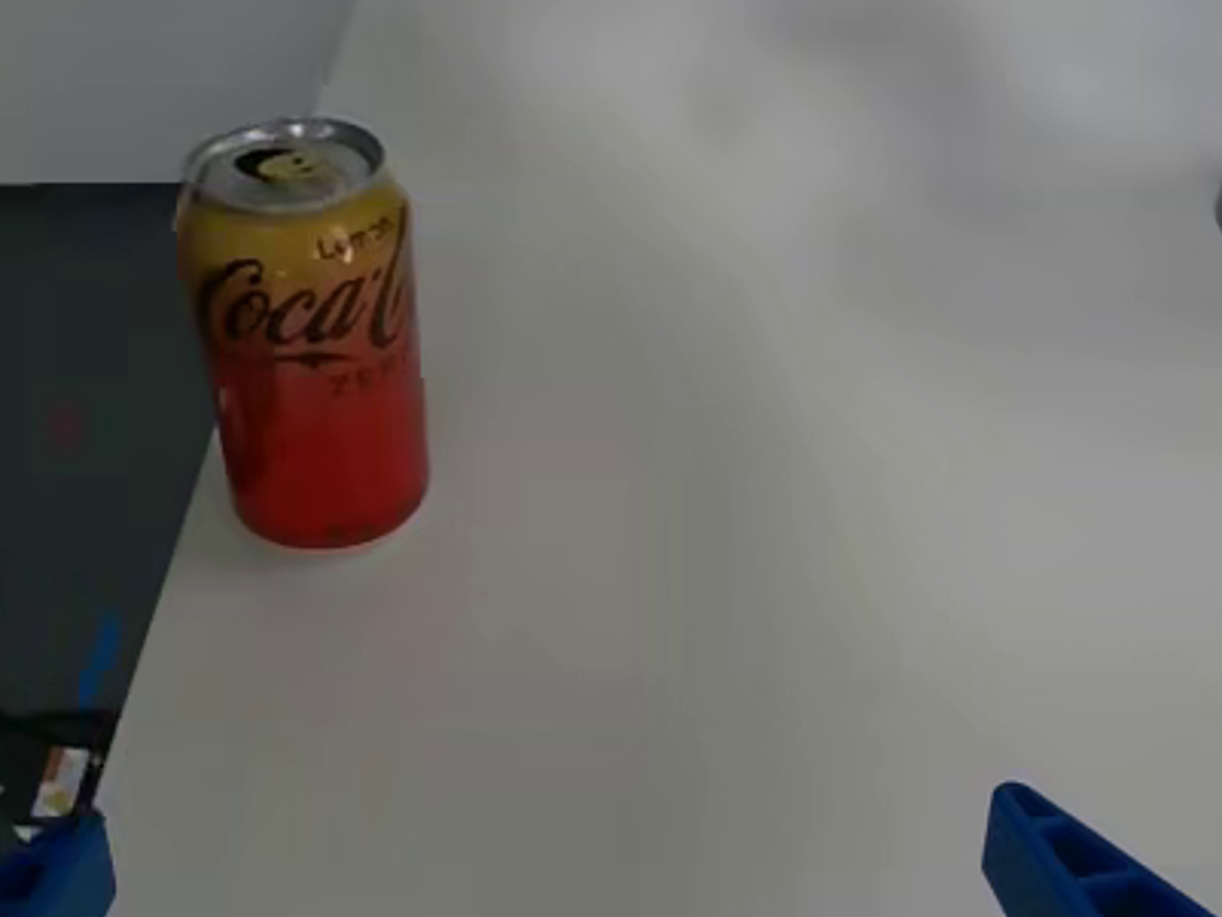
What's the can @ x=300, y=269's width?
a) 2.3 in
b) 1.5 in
a
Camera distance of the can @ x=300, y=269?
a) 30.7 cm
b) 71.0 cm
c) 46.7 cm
a
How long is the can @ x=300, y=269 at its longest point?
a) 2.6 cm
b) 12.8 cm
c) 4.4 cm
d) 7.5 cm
b
